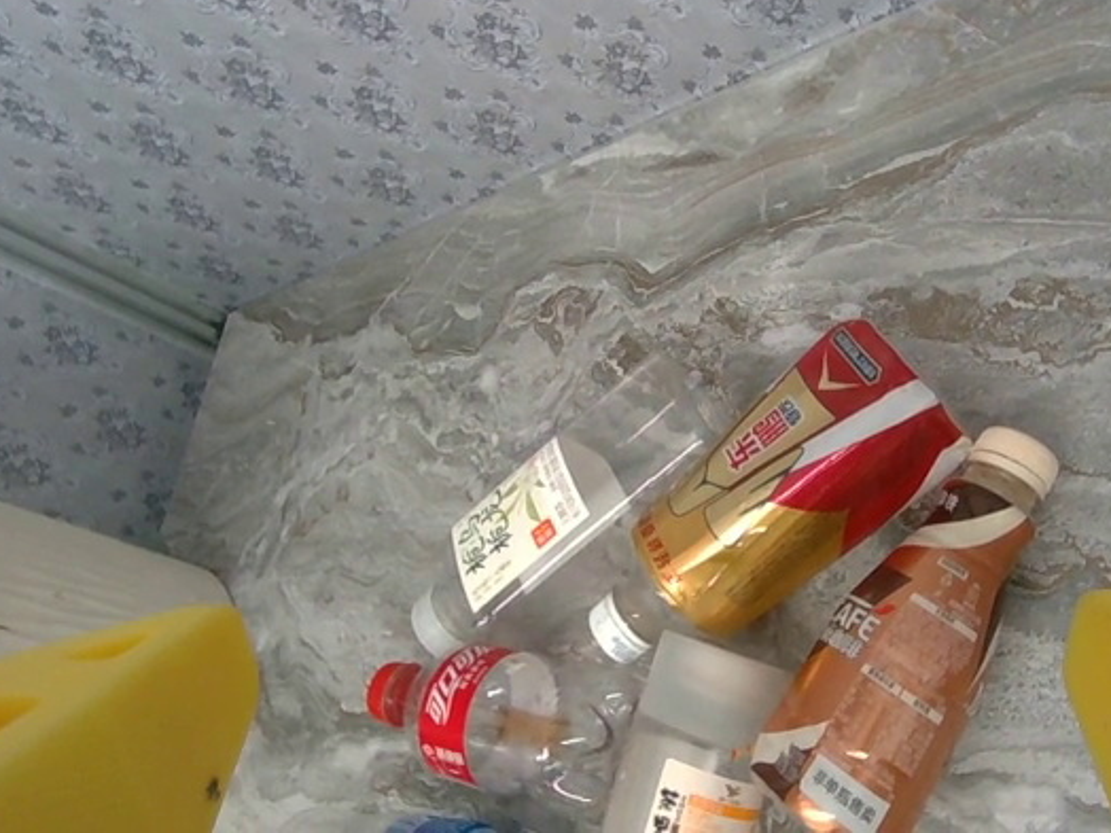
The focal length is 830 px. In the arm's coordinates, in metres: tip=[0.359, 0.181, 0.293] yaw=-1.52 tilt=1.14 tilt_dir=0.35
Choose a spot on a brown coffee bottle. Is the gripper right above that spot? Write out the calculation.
Brown coffee bottle: pixel (906, 662)
Going straight down, the gripper lands at: (1099, 798)
Gap right in the picture ~ -0.040 m
Gap up in the picture ~ 0.041 m
Picture right, in the arm's axes = (cos(yaw), sin(yaw)) = (cos(-1.52), sin(-1.52)) = (0.051, -0.999)
Picture up, in the arm's axes = (-sin(yaw), cos(yaw)) = (0.999, 0.051)
Move = gap right * picture right + gap up * picture up = -0.040 * (0.051, -0.999) + 0.041 * (0.999, 0.051) = (0.039, 0.042) m
New position = tip + move = (0.359, 0.181) + (0.039, 0.042) = (0.398, 0.223) m
Length of the move = sqrt(0.039**2 + 0.042**2) = 0.057 m
Lined up (within 0.02 m)? 0.057 >= 0.02, so no
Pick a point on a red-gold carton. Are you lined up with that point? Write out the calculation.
Red-gold carton: pixel (810, 494)
Going straight down, the gripper lands at: (1099, 798)
Gap right in the picture ~ -0.064 m
Gap up in the picture ~ 0.105 m
Picture right, in the arm's axes = (cos(yaw), sin(yaw)) = (cos(-1.52), sin(-1.52)) = (0.051, -0.999)
Picture up, in the arm's axes = (-sin(yaw), cos(yaw)) = (0.999, 0.051)
Move = gap right * picture right + gap up * picture up = -0.064 * (0.051, -0.999) + 0.105 * (0.999, 0.051) = (0.102, 0.069) m
New position = tip + move = (0.359, 0.181) + (0.102, 0.069) = (0.461, 0.250) m
Length of the move = sqrt(0.102**2 + 0.069**2) = 0.123 m
Lined up (within 0.02 m)? 0.123 >= 0.02, so no
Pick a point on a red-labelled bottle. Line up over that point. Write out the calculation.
Red-labelled bottle: pixel (469, 709)
Going straight down, the gripper lands at: (1099, 798)
Gap right in the picture ~ -0.235 m
Gap up in the picture ~ 0.045 m
Picture right, in the arm's axes = (cos(yaw), sin(yaw)) = (cos(-1.52), sin(-1.52)) = (0.051, -0.999)
Picture up, in the arm's axes = (-sin(yaw), cos(yaw)) = (0.999, 0.051)
Move = gap right * picture right + gap up * picture up = -0.235 * (0.051, -0.999) + 0.045 * (0.999, 0.051) = (0.033, 0.237) m
New position = tip + move = (0.359, 0.181) + (0.033, 0.237) = (0.392, 0.418) m
Length of the move = sqrt(0.033**2 + 0.237**2) = 0.239 m
Lined up to begin with (within 0.02 m)? 0.239 >= 0.02, so no
